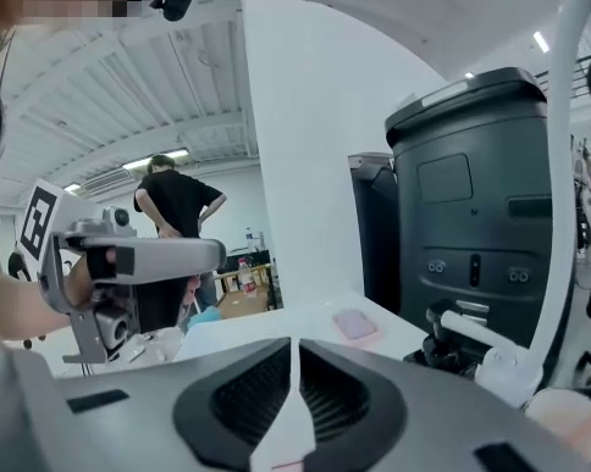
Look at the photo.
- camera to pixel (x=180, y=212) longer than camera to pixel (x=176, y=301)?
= yes
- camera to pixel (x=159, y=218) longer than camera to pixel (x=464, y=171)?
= yes
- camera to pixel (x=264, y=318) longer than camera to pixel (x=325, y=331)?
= yes
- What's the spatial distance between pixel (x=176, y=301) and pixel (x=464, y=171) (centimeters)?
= 62.2
